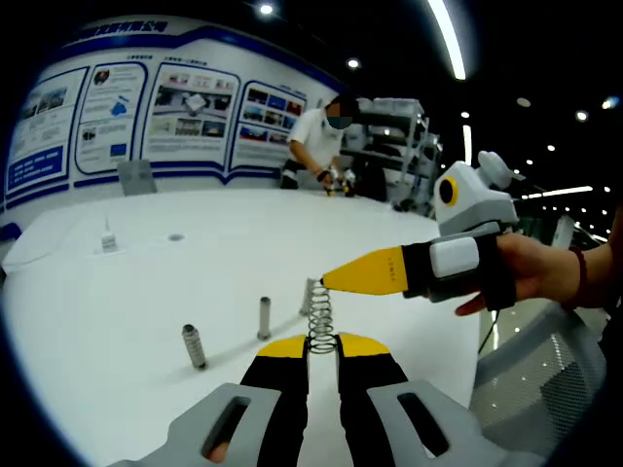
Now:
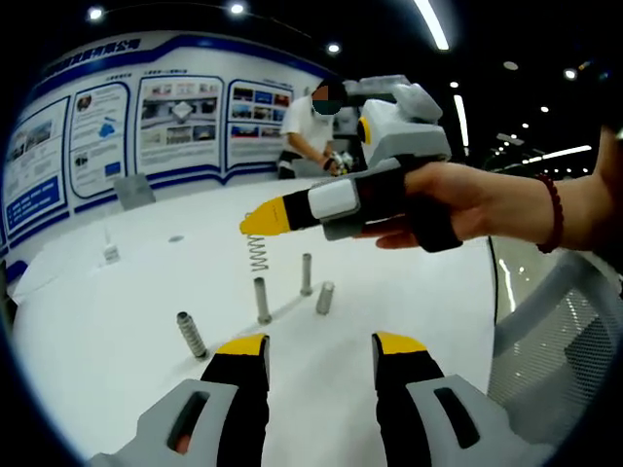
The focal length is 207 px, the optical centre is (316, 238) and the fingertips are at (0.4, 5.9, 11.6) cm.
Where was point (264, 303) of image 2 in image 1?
[266, 320]
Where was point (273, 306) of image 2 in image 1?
[272, 324]
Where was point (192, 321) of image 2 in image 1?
[197, 334]
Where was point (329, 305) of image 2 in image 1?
[326, 326]
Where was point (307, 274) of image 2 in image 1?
[308, 297]
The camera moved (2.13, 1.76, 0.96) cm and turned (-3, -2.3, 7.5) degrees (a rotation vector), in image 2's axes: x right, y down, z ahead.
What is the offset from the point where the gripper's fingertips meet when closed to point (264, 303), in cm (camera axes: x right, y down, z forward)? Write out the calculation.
In image 1: (266, 320)
Lens distortion: small
Corrected for the turn = (266, 320) rotated by (3, 2.3, -7.5) degrees = (286, 312)
Disparity in x = 286 - 264 = 22 px
Pixels from centre = 286 - 316 = -30 px
Depth = (focal length × move right - pixels from centre × move ahead) / disparity = (207 × 2.13 - (-30) × 0.96) / 22 = (440.91 - (-28.8)) / 22 = 469.71 / 22 = 21.4 cm
Right of the camera ≈ -5.7 cm
Down from the camera ≈ 7.1 cm
From the fingertips = (right, down, depth) - fingertips = (-5.7, 7.1, 21.4) - (0.4, 5.9, 11.6) = (-6.1, 1.2, 9.8) cm
Would closing now pinch that exact spot? no
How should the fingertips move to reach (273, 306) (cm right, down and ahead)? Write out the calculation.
In image 1: (272, 324)
Lens distortion: small
Corrected for the turn = (272, 324) rotated by (3, 2.3, -7.5) degrees = (292, 315)
Disparity in x = 292 - 273 = 19 px
Pixels from centre = 292 - 316 = -24 px
Depth = (focal length × move right - pixels from centre × move ahead) / disparity = (207 × 2.13 - (-24) × 0.96) / 19 = (440.91 - (-23.04)) / 19 = 463.95 / 19 = 24.4 cm
Right of the camera ≈ -5.4 cm
Down from the camera ≈ 8.6 cm
From the fingertips = (right, down, depth) - fingertips = (-5.4, 8.6, 24.4) - (0.4, 5.9, 11.6) = (-5.8, 2.7, 12.8) cm
Would closing now pinch that exact spot? no
